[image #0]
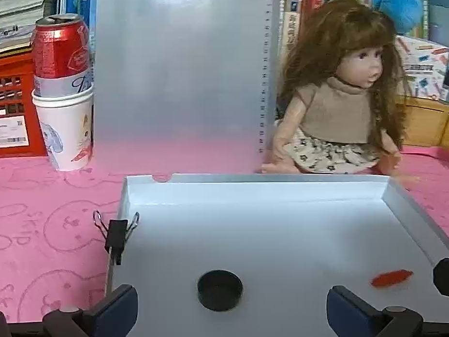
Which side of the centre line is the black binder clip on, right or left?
left
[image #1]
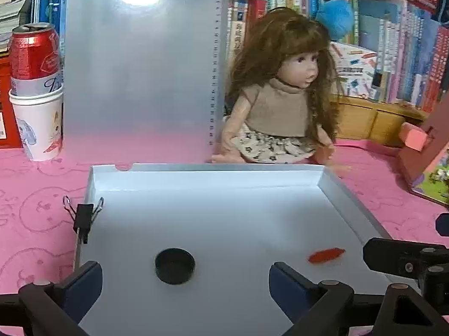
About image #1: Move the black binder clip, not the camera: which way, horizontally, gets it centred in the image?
right
